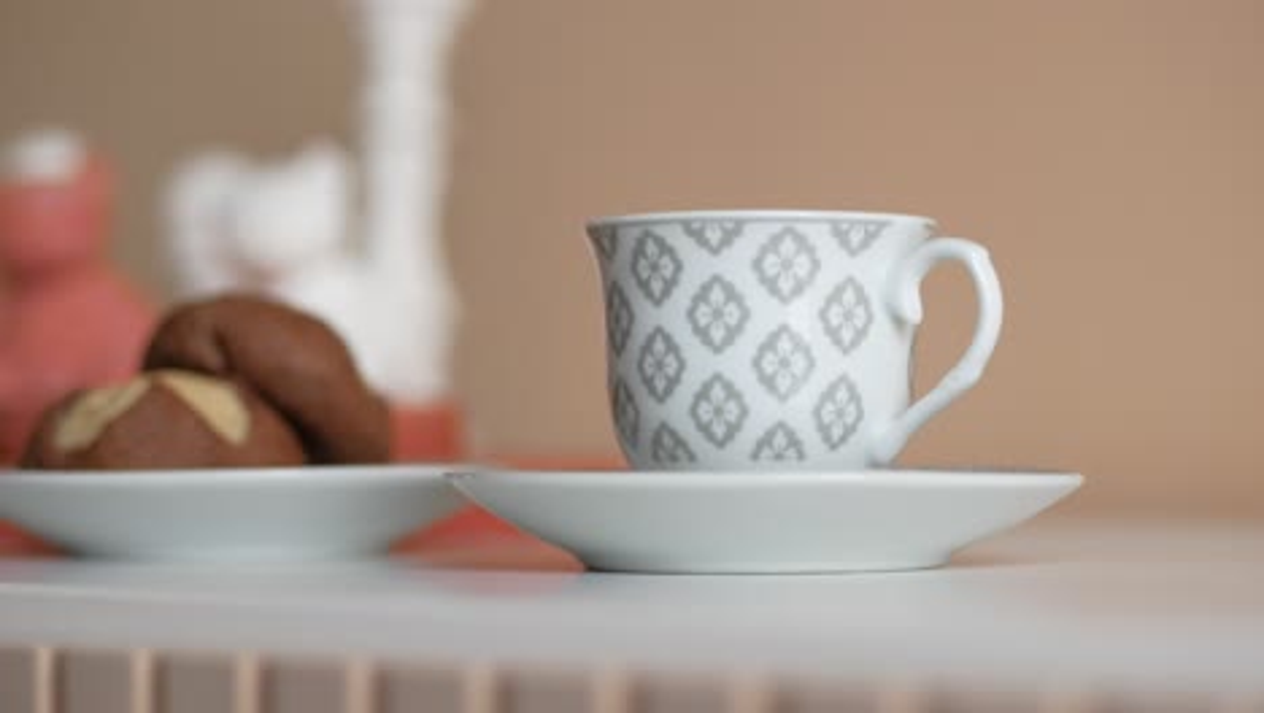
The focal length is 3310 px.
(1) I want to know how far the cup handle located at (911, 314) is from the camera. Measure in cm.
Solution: 78.6
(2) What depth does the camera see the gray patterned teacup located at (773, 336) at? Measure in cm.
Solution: 77.2
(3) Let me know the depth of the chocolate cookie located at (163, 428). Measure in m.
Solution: 0.823
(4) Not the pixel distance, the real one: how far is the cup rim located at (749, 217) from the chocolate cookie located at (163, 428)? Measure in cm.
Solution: 16.0
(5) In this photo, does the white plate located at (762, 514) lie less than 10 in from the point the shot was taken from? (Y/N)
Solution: N
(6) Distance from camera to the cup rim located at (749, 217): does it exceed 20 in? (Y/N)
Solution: Y
